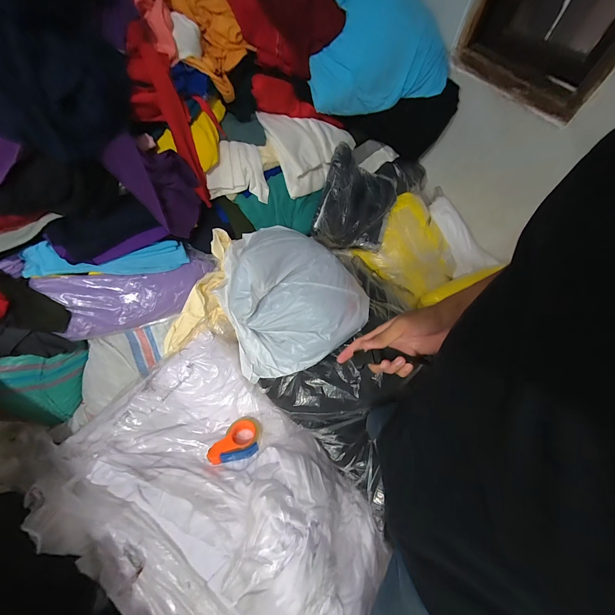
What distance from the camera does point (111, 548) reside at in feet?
2.384

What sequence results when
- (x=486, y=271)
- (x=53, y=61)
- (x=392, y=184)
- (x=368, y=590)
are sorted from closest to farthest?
(x=53, y=61) < (x=368, y=590) < (x=486, y=271) < (x=392, y=184)

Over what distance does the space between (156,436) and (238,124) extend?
993 mm

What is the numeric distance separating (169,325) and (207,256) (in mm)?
280

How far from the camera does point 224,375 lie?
929 millimetres

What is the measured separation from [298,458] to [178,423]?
414 mm

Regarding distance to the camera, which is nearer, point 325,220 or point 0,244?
point 0,244

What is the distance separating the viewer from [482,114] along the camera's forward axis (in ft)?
2.980

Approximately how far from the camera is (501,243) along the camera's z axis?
1174 mm

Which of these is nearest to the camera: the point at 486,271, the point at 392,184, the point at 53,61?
the point at 53,61

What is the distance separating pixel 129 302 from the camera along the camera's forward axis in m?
0.872

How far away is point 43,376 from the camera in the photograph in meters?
0.840

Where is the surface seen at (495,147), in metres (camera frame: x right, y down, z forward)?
(0.678, -0.579, 0.985)

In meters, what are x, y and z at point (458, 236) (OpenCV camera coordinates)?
(0.665, -0.311, 1.201)

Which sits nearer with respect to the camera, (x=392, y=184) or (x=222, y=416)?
(x=222, y=416)

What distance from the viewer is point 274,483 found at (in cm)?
77.1

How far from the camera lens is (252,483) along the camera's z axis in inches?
30.84

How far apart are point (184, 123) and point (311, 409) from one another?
0.903 m

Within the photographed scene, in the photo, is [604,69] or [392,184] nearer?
[604,69]

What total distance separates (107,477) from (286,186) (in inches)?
42.18

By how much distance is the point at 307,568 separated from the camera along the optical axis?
2.253 feet

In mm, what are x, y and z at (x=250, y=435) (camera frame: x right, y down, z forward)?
(-187, 420, 890)

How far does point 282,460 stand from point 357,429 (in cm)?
26.9
